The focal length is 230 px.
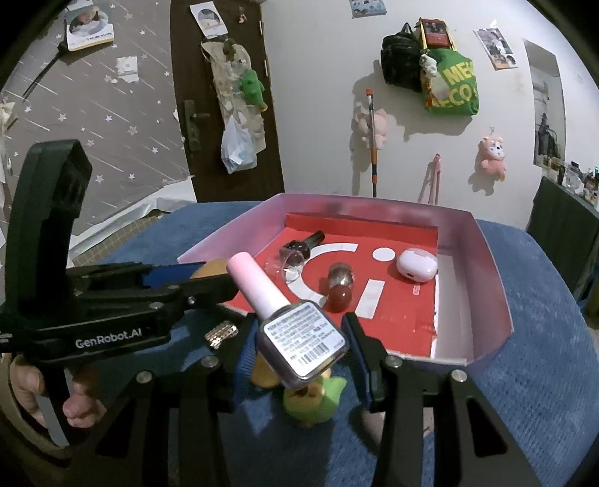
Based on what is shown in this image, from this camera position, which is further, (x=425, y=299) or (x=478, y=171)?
(x=478, y=171)

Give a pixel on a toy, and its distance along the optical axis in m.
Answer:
(318, 397), 0.132 m

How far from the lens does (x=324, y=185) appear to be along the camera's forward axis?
5.067 feet

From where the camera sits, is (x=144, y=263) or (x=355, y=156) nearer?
(x=144, y=263)

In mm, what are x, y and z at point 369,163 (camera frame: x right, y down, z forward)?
(439, -612, 1311)

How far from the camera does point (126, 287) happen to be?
0.448 ft

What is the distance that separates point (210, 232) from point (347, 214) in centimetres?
28.7

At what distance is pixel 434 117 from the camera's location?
37.53 inches

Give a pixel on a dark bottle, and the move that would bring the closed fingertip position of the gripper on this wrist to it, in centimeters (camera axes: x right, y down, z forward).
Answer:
(303,245), offset (0.4, -5.6, 19.2)

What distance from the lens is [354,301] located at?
24.7cm

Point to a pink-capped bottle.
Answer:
(288, 318)

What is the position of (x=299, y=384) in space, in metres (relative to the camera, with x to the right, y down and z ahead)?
(0.000, 0.051, 0.084)

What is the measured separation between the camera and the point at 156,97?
58.6 centimetres

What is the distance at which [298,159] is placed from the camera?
1514mm

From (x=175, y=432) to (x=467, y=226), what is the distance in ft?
1.345

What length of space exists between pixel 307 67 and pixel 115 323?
5.309ft

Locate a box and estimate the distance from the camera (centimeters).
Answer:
(494,270), 15.4 centimeters

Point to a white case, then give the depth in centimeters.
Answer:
(417, 266), 24.4 centimeters

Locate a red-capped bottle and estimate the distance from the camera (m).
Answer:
[339,287], 0.233 m

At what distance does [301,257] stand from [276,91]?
151.5 centimetres

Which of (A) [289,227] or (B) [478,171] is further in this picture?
(B) [478,171]

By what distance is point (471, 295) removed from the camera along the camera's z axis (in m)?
0.208

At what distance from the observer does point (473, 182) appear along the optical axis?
1.039m
